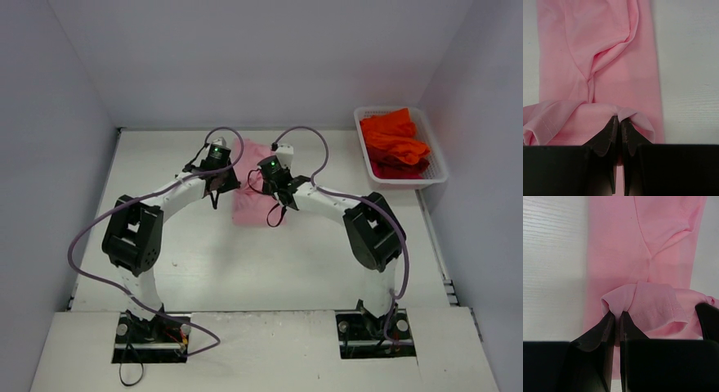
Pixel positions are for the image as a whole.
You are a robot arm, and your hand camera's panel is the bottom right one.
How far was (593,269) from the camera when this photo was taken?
7.90 inches

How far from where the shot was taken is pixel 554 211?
0.175 meters

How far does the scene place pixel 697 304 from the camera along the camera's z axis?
189mm

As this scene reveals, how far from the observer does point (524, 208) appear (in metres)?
0.165

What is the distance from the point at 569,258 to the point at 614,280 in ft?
0.197

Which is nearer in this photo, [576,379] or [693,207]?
[576,379]

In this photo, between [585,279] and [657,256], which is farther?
[657,256]

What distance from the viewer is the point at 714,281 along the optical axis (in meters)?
0.287

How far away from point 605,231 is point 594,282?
6.4 cm

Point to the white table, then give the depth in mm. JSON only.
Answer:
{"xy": [535, 257], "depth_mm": 177}

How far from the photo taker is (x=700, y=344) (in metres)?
0.033

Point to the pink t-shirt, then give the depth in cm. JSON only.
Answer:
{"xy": [613, 249], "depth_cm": 19.9}

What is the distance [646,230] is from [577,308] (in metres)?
0.132

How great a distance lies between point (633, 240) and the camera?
200 mm

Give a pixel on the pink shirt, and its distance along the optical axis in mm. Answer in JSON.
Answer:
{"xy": [617, 257], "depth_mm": 202}

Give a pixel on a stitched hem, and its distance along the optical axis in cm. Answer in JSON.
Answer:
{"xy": [662, 312], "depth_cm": 14.5}

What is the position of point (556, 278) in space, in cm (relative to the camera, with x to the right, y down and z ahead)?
(-7.6, -1.9, 18.9)

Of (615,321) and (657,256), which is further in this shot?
(657,256)

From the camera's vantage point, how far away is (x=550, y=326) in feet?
0.647

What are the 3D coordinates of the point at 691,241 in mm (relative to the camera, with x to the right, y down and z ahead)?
(109, -82, 246)

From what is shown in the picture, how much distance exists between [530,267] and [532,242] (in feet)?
0.089
